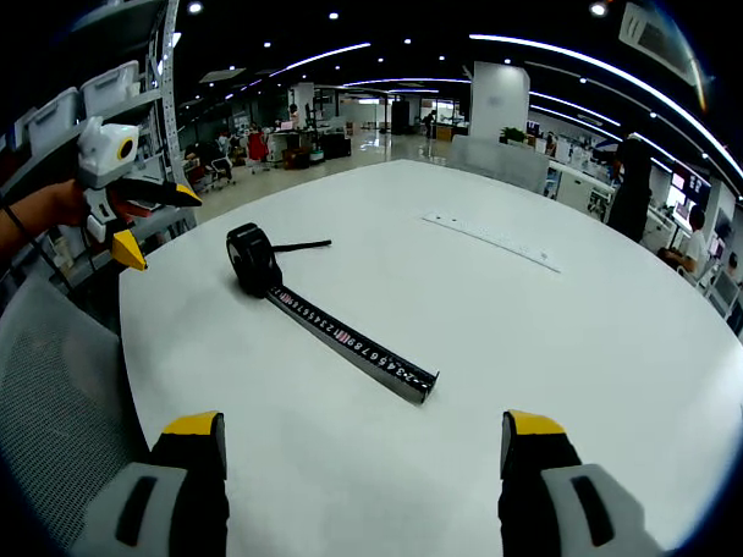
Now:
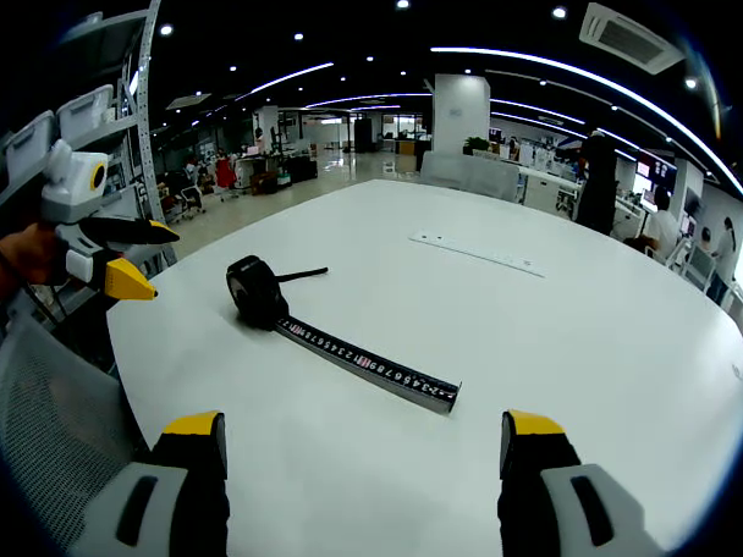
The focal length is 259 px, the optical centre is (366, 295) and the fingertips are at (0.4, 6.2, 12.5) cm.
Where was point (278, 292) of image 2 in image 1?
[272, 261]
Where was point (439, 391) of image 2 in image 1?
[414, 378]
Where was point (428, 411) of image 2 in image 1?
[400, 397]
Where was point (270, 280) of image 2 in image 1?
[266, 248]
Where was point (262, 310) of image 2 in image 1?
[255, 277]
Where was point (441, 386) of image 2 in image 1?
[417, 373]
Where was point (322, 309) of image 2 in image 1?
[317, 281]
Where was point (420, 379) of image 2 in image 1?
[397, 362]
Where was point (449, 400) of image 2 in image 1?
[422, 389]
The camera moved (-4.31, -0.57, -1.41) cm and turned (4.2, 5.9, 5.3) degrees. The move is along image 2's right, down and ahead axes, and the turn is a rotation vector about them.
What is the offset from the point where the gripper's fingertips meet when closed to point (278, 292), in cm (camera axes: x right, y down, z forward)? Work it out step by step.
In image 1: (272, 261)
Lens distortion: small
With the camera's turn undone = (272, 261) rotated by (-4.2, -5.9, -5.3) degrees = (239, 289)
Parallax in x = 239 - 278 = -39 px
Pixels from centre = 239 - 366 = -127 px
Depth = (focal length * move right - pixels from centre * move ahead) / parallax = (259 * (-4.31) - (-127) * (-1.41)) / (-39) = (-1116.29 - 179.07) / (-39) = -1295.36 / (-39) = 33.2 cm
Right of the camera ~ -11.9 cm
Down from the camera ~ -0.4 cm
Offset = (right, down, depth) - fingertips = (-11.9, -0.4, 33.2) - (0.4, 6.2, 12.5) = (-12.3, -6.6, 20.7) cm
Would the fingertips close on that exact spot? no
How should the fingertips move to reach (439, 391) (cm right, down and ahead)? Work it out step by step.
In image 1: (414, 378)
Lens distortion: too large to triangulate
Estimated depth ~ 23.1 cm
Right of the camera ~ 7.1 cm
Down from the camera ~ 9.3 cm
Offset = (right, down, depth) - fingertips = (7.1, 9.3, 23.1) - (0.4, 6.2, 12.5) = (6.7, 3.1, 10.6) cm
Would the fingertips close on that exact spot? no
